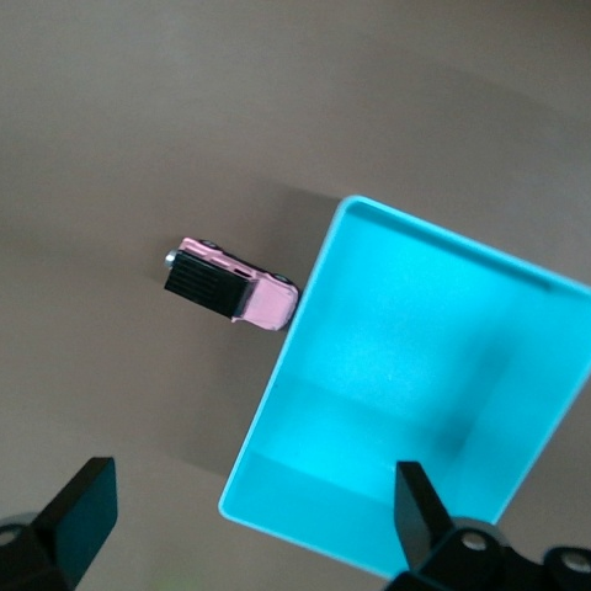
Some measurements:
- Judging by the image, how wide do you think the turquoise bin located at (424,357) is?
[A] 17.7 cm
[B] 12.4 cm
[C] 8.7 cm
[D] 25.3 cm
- [D]
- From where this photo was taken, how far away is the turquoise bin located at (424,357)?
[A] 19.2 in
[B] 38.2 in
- [A]
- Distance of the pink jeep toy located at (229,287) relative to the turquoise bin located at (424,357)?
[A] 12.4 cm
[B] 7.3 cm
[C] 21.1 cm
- [C]
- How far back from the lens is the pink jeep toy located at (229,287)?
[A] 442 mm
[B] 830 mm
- [A]
